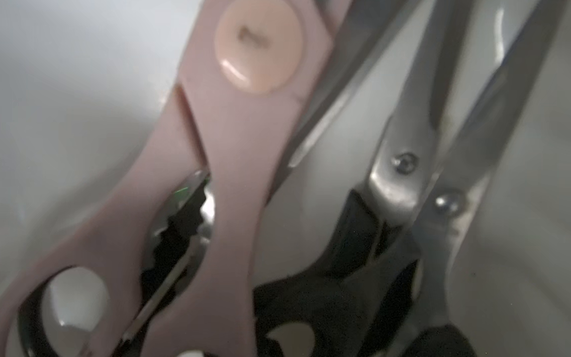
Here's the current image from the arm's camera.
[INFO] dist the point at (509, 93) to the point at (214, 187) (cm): 6.7
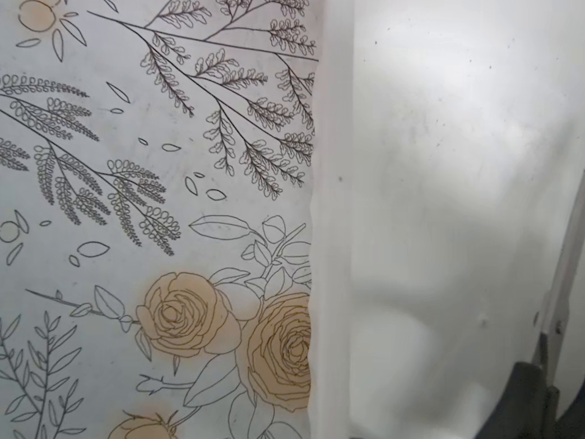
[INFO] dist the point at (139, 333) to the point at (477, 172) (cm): 13.4
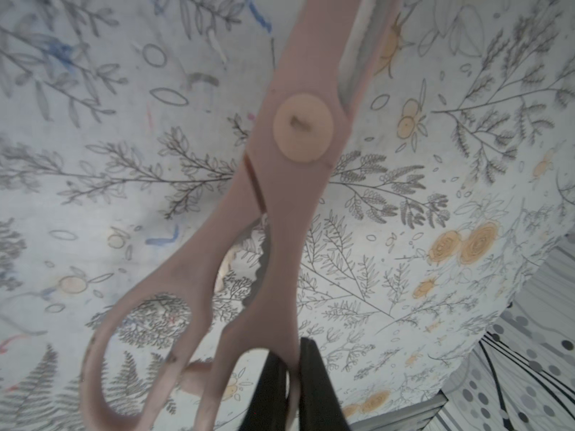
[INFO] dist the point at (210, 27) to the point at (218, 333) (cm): 13.8
